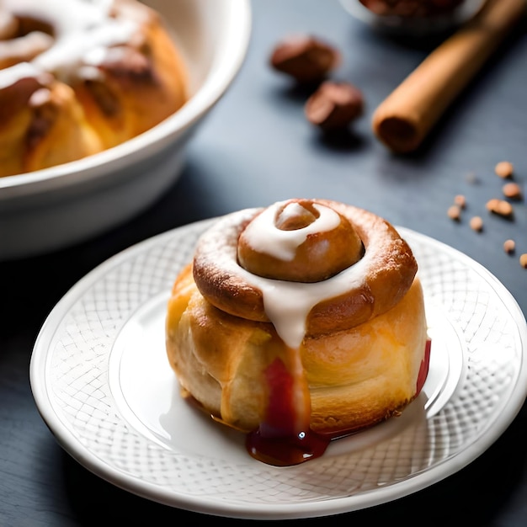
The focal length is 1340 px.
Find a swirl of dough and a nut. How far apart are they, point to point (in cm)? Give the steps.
Swirl of dough: at (306, 297), depth ≈ 38.4 cm
Nut: at (305, 58), depth ≈ 63.1 cm
Difference in the image plane ≈ 10.7 cm
Depth difference = 63.1 − 38.4 = 24.7 cm
Total distance = √(difference in the image plane² + depth difference²) = √(10.7² + 24.7²) = 26.9 cm
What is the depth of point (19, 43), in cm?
54.1
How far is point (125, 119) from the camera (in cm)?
53.1
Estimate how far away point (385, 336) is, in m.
0.392
